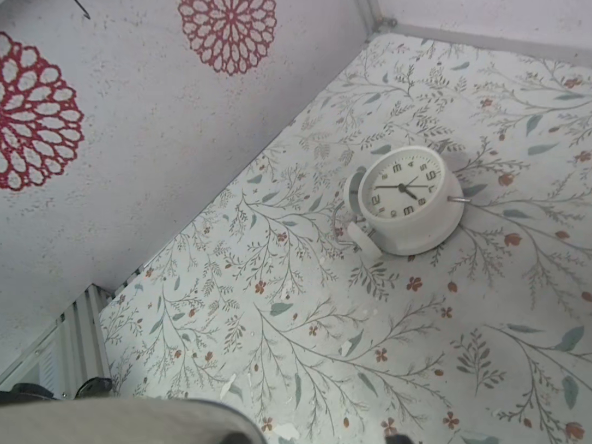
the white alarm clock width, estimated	13 cm.
